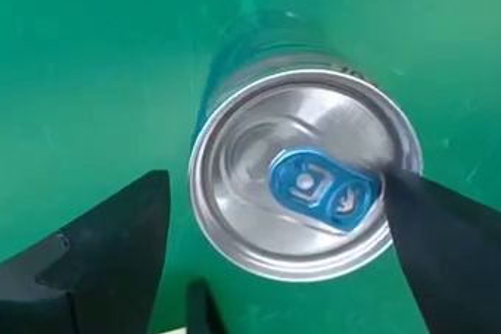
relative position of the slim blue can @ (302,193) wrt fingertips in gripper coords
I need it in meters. right: 0.002; up: 0.001; forward: 0.001
